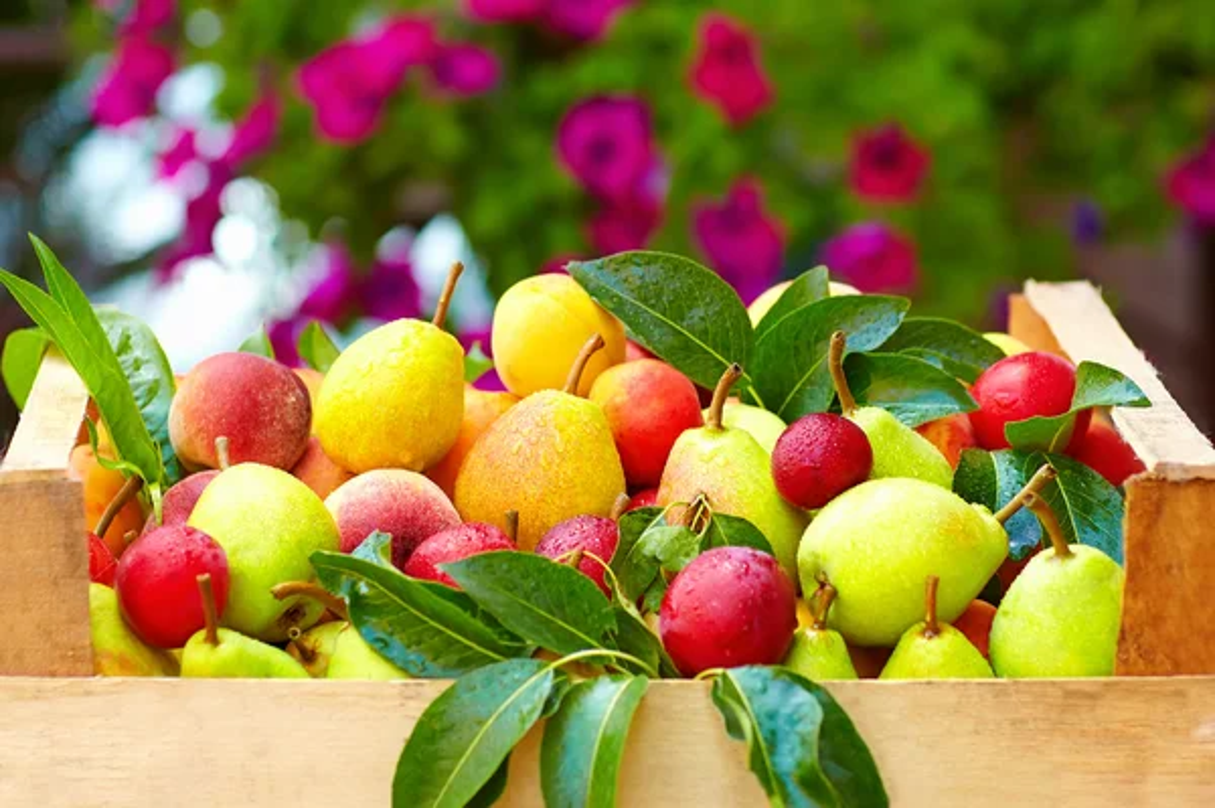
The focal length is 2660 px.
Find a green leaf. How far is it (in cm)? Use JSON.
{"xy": [412, 618], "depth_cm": 82.9}
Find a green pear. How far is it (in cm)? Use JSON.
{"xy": [902, 553], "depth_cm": 85.7}
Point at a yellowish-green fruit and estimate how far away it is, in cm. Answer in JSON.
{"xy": [543, 462], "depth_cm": 93.4}
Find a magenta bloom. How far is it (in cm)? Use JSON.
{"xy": [740, 239], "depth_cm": 157.2}
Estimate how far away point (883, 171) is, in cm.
158.3
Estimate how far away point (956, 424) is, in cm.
97.1
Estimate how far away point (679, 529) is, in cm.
86.8
